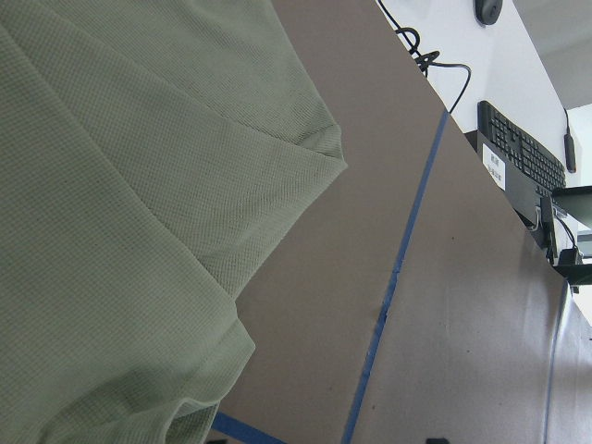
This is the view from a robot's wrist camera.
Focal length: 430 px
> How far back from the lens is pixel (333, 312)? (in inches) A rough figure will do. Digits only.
13
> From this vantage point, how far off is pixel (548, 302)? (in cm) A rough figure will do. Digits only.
66
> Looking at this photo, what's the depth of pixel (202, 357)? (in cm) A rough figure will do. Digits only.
24
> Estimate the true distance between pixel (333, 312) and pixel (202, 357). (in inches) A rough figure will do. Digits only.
5
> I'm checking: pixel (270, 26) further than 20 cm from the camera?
yes
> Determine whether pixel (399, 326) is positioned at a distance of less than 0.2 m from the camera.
no
